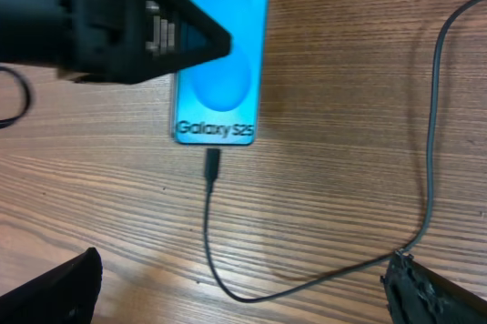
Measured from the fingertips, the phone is 14.6 cm away.
